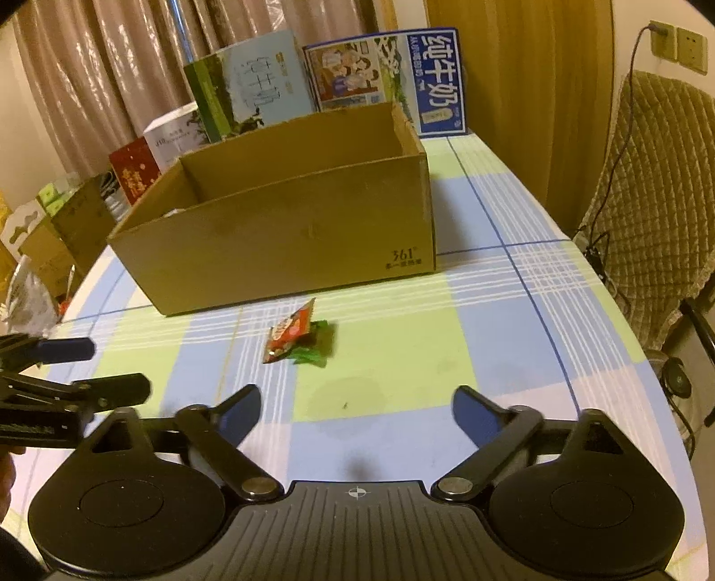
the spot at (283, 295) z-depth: 36cm
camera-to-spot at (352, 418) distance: 25cm
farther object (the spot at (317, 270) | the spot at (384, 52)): The spot at (384, 52)
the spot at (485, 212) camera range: 40cm
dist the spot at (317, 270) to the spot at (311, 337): 7cm
